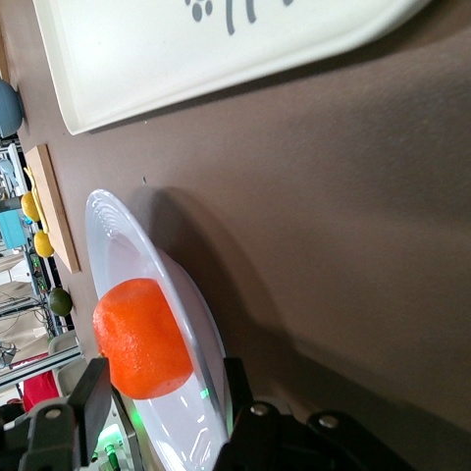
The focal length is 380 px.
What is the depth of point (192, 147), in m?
0.186
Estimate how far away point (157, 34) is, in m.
0.180
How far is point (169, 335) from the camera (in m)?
0.200
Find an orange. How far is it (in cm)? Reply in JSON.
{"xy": [136, 333], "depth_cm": 20.2}
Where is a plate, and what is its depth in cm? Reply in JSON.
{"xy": [184, 422], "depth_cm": 27.2}
